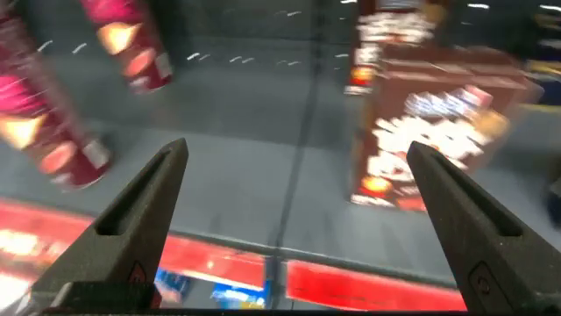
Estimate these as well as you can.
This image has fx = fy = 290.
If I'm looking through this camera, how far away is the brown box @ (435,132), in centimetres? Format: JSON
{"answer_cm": 20.7}
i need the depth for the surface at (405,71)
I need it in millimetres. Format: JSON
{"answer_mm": 184}
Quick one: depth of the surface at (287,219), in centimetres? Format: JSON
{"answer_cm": 28.8}
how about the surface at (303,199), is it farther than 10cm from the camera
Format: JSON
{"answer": true}
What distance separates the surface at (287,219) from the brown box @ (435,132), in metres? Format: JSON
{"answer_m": 0.155}
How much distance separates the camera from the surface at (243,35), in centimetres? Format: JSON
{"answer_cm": 45.4}
